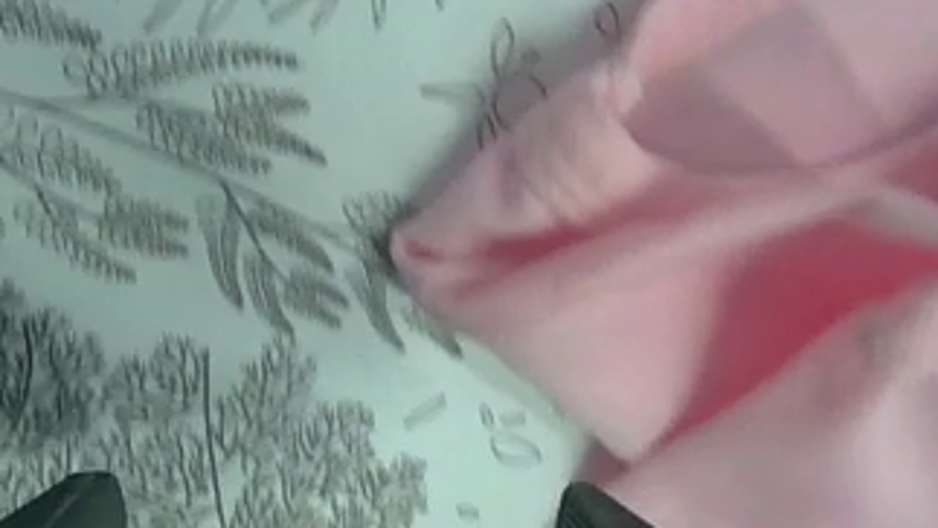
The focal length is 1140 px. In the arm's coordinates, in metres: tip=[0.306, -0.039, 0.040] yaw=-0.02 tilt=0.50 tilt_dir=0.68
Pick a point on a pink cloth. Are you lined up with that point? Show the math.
Pink cloth: pixel (895, 253)
Going straight down, the gripper lands at: (267, 402)
Offset right in the image ~ 0.096 m
Offset up in the image ~ 0.017 m
Image right, in the arm's axes = (cos(yaw), sin(yaw)) = (cos(-0.02), sin(-0.02)) = (1.000, -0.020)
Image up, in the arm's axes = (-sin(yaw), cos(yaw)) = (0.020, 1.000)
Move = offset right * image right + offset up * image up = 0.096 * (1.000, -0.020) + 0.017 * (0.020, 1.000) = (0.096, 0.015) m
New position = tip + move = (0.306, -0.039) + (0.096, 0.015) = (0.402, -0.024) m
Length of the move = sqrt(0.096**2 + 0.015**2) = 0.097 m
Lined up (within 0.02 m)? 0.097 >= 0.02, so no
